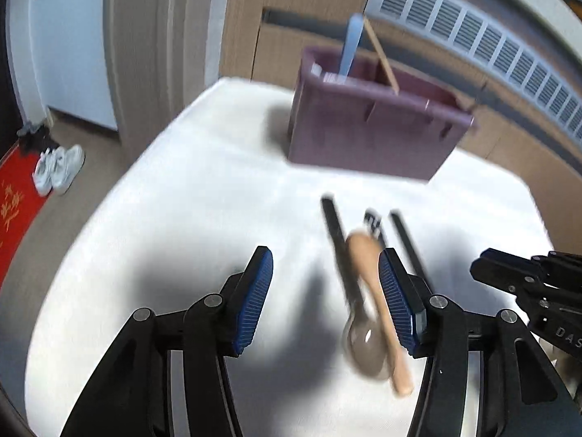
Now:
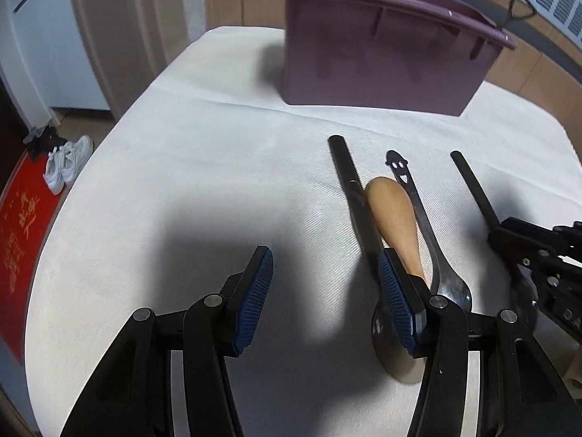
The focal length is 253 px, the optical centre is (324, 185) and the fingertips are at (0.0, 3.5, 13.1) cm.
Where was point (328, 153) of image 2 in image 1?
[319, 209]
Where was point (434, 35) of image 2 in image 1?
[412, 121]
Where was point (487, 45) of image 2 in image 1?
[454, 128]
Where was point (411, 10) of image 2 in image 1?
[396, 104]
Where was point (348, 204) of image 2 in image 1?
[333, 249]
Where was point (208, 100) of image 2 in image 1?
[224, 149]
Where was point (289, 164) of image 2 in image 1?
[287, 215]
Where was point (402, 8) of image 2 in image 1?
[390, 102]
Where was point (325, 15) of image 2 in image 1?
[331, 102]
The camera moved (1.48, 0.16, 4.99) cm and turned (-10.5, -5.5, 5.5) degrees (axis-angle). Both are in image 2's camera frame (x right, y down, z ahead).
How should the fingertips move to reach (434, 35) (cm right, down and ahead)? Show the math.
Same point in image 1: (412, 121)
Lens distortion: too large to triangulate
Estimated depth ≈ 14.6 cm
Right of the camera ≈ 7.9 cm
Down from the camera ≈ -10.8 cm
From the fingertips = (right, down, depth) − fingertips = (7.9, -10.8, 14.6) − (0.0, 3.5, 13.1) = (7.9, -14.3, 1.5) cm
Would closing now pinch that exact spot? no
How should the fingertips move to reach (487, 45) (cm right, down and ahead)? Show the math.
Same point in image 1: (454, 128)
Lens distortion: too large to triangulate
Estimated depth ≈ 14.9 cm
Right of the camera ≈ 13.2 cm
Down from the camera ≈ -11.3 cm
From the fingertips = (right, down, depth) − fingertips = (13.2, -11.3, 14.9) − (0.0, 3.5, 13.1) = (13.2, -14.8, 1.8) cm
Would closing now pinch that exact spot? no
